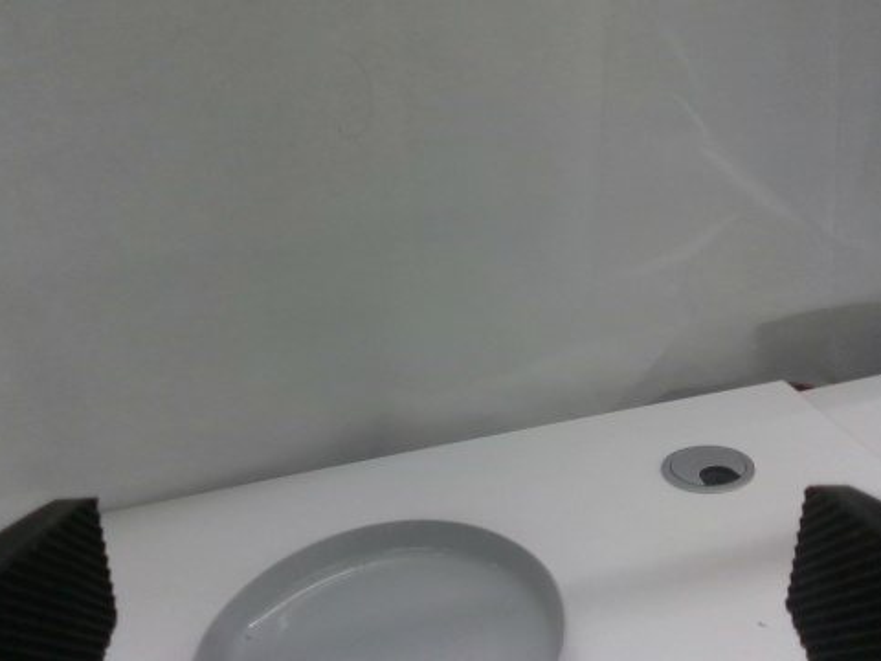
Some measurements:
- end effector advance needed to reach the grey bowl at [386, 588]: 292 mm.
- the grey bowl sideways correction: 27 mm to the left.
